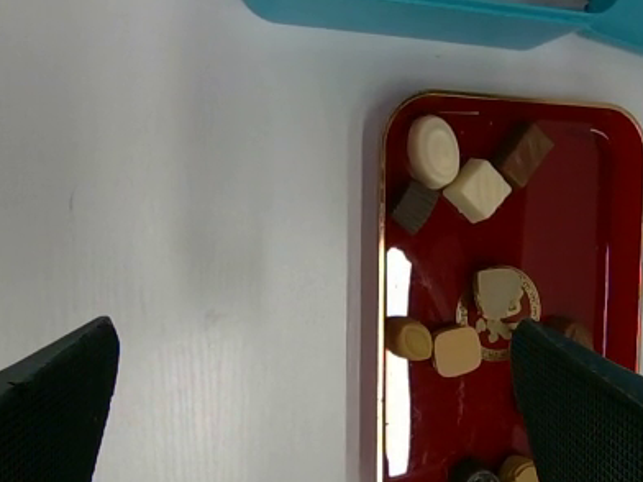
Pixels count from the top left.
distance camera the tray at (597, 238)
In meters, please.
roughly 0.383m
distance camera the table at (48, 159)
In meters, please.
roughly 0.290m
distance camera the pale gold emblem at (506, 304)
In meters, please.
roughly 0.351m
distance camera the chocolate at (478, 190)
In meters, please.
roughly 0.340m
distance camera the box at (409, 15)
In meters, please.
roughly 0.305m
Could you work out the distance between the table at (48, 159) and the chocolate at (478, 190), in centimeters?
roughly 21.2cm
